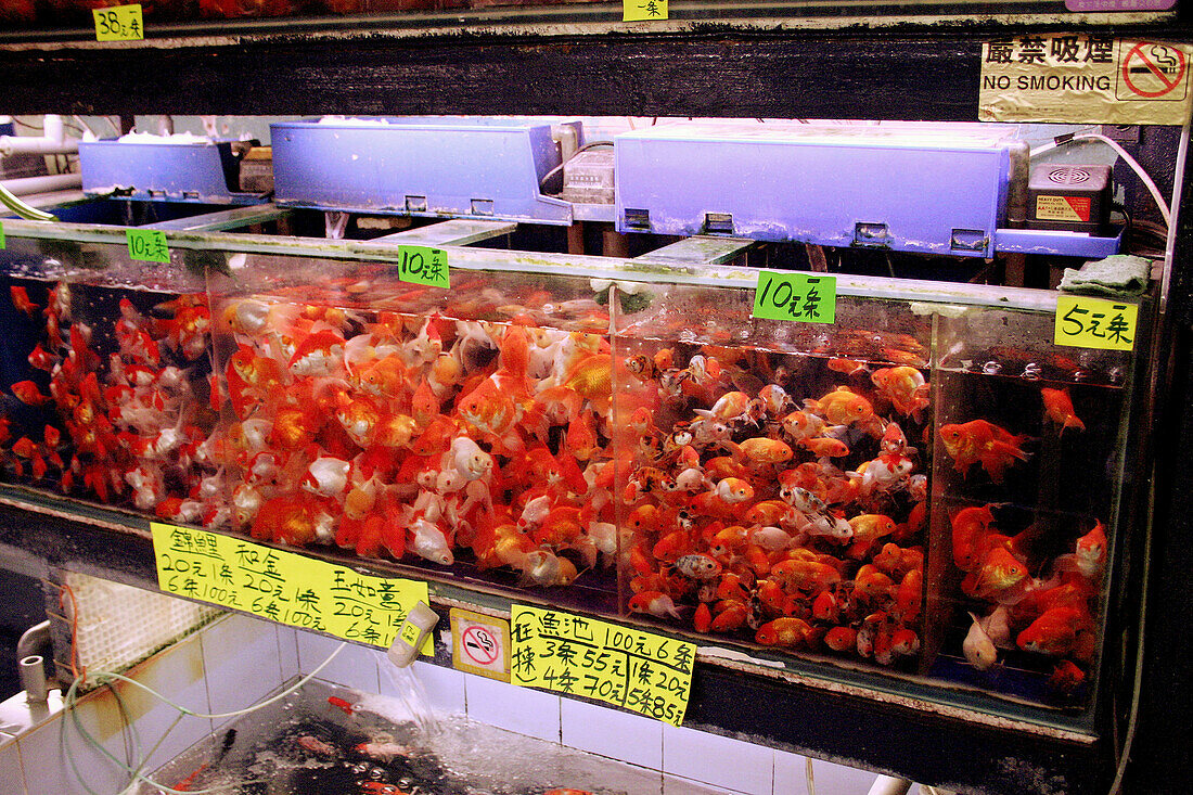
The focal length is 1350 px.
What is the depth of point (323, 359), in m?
1.456
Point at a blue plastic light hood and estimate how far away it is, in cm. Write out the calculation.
Position in the image: (826, 186)
Edges: (616, 170), (1113, 242)
Apparent span = √((1113 − 616)² + (242 − 170)²) = 502 px
Actual span ≈ 49.0 cm
Depth = focal length × actual span ÷ apparent span = 1350 × 49.0 ÷ 502 = 131.8 cm
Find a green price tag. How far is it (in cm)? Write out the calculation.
Position in the image: (796, 297)
Edges: (754, 294), (835, 300)
Apparent span = √((835 − 754)² + (300 − 294)²) = 81 px
Actual span ≈ 7.2 cm
Depth = focal length × actual span ÷ apparent span = 1350 × 7.2 ÷ 81 = 120.0 cm
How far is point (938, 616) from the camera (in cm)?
126.8
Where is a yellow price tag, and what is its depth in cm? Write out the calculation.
Position in the image: (284, 586)
Edges: (155, 553), (432, 639)
Apparent span = √((432 − 155)² + (639 − 553)²) = 290 px
Actual span ≈ 32.1 cm
Depth = focal length × actual span ÷ apparent span = 1350 × 32.1 ÷ 290 = 149.4 cm
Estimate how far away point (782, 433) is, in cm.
126.2
